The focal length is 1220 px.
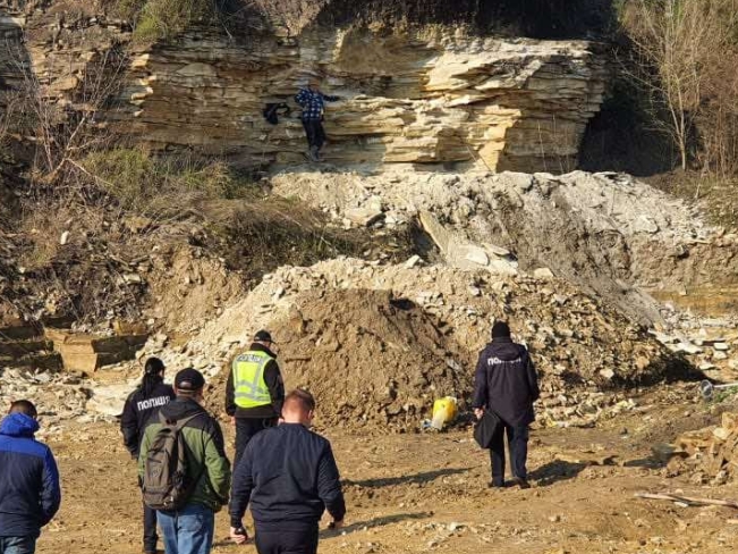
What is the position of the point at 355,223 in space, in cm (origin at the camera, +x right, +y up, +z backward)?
(-27, 104, -2367)

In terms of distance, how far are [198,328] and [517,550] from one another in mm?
11001

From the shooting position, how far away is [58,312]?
1938cm

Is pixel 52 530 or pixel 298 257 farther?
pixel 298 257

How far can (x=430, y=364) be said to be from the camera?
49.4 feet

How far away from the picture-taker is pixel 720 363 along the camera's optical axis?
1990 cm

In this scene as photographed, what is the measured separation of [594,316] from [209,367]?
18.3ft

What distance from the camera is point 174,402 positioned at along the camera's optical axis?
6547 millimetres

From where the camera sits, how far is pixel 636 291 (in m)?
24.2

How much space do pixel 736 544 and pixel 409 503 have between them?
3031 mm

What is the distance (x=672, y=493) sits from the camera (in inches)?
415

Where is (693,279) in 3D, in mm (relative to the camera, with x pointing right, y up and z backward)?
(6495, -59, -24658)

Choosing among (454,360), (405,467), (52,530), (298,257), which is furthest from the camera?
(298,257)

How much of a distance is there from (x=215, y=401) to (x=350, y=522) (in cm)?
519

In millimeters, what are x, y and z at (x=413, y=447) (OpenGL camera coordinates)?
(480, -1855, -13268)

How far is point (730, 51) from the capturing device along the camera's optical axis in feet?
95.7

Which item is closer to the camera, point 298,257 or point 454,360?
point 454,360

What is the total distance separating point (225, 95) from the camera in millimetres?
25433

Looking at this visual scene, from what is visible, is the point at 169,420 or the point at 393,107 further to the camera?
the point at 393,107

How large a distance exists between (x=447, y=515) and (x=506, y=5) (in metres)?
20.0

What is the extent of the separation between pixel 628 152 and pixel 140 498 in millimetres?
21353

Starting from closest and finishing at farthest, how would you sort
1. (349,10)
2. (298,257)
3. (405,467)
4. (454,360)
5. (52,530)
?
(52,530)
(405,467)
(454,360)
(298,257)
(349,10)

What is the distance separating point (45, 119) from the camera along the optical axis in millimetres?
23303
